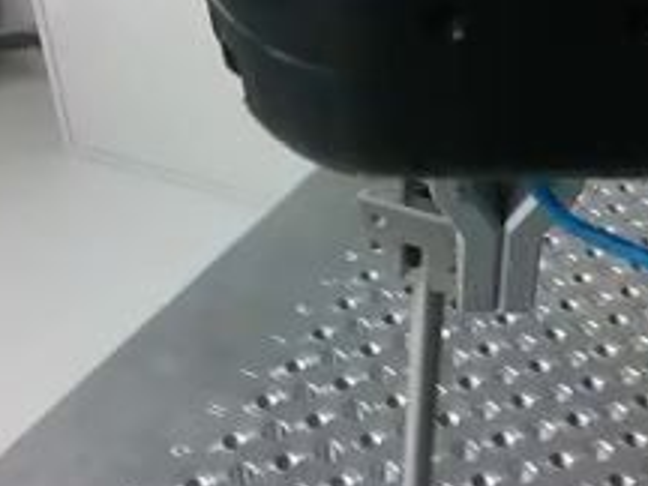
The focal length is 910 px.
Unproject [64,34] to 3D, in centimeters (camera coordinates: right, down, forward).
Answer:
(-45.6, -37.0, 168.0)

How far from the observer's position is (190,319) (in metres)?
0.359

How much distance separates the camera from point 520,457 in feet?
0.975

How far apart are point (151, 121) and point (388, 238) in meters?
1.542

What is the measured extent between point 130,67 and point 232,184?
26.7cm

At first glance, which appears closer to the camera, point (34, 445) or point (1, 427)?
point (34, 445)

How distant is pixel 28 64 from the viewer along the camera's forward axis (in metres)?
2.195

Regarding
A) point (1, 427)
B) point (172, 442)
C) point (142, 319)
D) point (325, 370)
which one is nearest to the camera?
point (172, 442)

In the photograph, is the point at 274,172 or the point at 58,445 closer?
the point at 58,445

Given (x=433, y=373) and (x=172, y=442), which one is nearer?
(x=433, y=373)

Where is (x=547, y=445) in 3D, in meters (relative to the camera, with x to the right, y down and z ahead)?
(0.075, 0.068, 0.301)

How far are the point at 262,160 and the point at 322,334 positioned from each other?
4.186 ft

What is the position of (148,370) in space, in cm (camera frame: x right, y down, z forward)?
(-6.2, 4.6, 33.7)

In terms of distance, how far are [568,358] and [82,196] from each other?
150.9cm

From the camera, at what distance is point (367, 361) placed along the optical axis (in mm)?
337

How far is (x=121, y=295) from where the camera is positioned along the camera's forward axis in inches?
59.16

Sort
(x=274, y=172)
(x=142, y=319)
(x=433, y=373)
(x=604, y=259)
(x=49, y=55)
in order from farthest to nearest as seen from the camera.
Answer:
(x=49, y=55) > (x=274, y=172) > (x=142, y=319) > (x=604, y=259) > (x=433, y=373)

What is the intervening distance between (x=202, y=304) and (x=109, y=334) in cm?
110.4

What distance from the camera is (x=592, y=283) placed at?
0.373 meters

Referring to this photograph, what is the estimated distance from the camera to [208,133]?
1.641m

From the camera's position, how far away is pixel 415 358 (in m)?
0.226

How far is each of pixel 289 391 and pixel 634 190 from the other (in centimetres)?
20.9

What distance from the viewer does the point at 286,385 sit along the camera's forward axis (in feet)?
1.076
